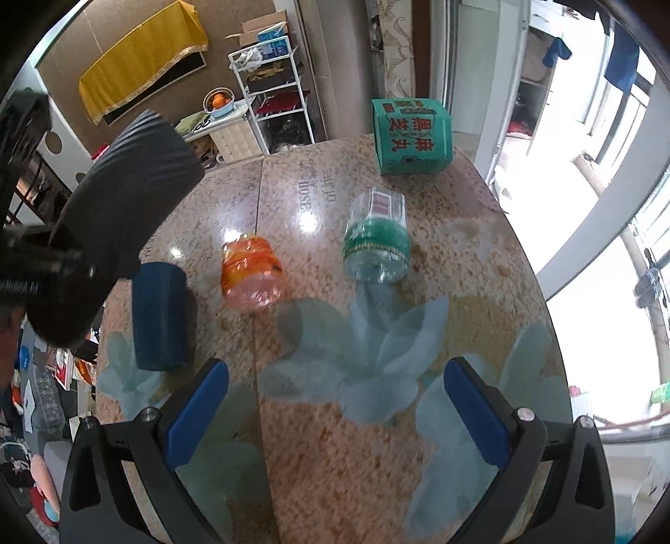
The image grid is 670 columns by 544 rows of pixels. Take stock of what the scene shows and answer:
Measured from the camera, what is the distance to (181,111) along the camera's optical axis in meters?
1.323

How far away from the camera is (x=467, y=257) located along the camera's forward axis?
260mm

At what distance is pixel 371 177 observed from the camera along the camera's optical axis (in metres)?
0.332

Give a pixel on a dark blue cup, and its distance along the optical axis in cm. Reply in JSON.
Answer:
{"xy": [161, 314], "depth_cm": 22.4}

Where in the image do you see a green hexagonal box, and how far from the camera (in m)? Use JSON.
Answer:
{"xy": [412, 136], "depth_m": 0.251}

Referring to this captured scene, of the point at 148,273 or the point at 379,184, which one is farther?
the point at 379,184

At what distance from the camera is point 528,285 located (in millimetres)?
234

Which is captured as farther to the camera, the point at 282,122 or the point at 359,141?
the point at 282,122

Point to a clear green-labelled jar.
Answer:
(377, 243)

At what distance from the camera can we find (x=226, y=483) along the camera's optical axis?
0.618 feet

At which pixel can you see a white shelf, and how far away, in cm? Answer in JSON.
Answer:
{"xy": [271, 84], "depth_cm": 103.8}

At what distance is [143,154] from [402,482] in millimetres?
316

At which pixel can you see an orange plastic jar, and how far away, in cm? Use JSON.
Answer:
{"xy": [251, 272], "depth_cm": 21.6}

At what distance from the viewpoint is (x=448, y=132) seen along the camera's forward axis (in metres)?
0.243

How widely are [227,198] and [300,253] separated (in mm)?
177

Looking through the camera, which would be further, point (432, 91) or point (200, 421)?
point (432, 91)

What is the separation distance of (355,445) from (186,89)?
2110 mm

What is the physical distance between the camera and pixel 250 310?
255mm

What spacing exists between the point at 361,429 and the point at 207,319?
8.16 inches

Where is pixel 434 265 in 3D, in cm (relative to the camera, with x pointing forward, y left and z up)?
(26.1, -10.4, 2.1)

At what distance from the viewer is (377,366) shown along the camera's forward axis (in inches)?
8.93

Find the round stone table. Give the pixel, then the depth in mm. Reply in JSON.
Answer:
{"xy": [460, 260], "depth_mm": 260}

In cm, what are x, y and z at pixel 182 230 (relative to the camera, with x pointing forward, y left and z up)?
(34.9, 24.8, 8.8)
